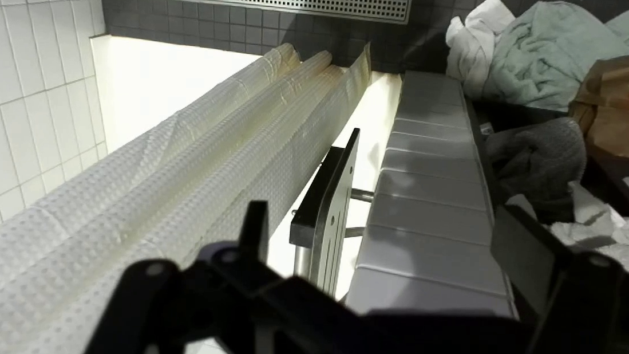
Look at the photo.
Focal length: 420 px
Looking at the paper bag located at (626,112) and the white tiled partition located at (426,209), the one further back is the paper bag.
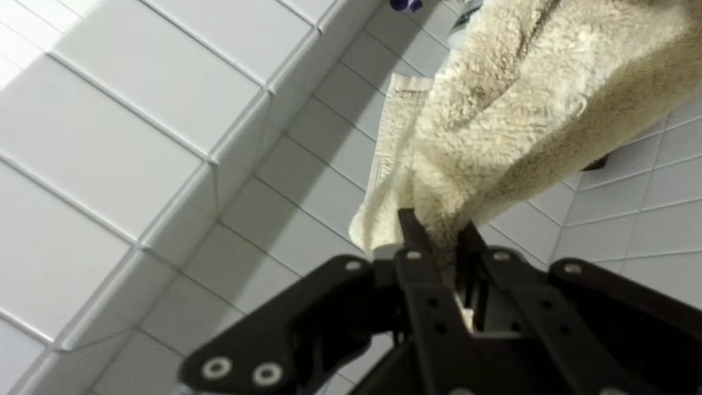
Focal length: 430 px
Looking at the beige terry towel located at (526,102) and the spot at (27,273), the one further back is the spot at (27,273).
